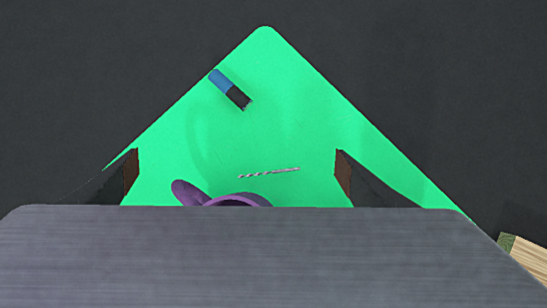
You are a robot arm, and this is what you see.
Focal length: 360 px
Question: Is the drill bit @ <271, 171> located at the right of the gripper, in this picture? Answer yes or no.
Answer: Yes

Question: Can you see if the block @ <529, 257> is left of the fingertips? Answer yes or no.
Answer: No

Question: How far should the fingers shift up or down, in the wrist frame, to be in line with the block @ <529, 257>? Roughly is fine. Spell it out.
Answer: Eleven centimetres down

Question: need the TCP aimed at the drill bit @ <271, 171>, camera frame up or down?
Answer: Down

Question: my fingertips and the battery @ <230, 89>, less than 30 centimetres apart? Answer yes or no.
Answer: Yes

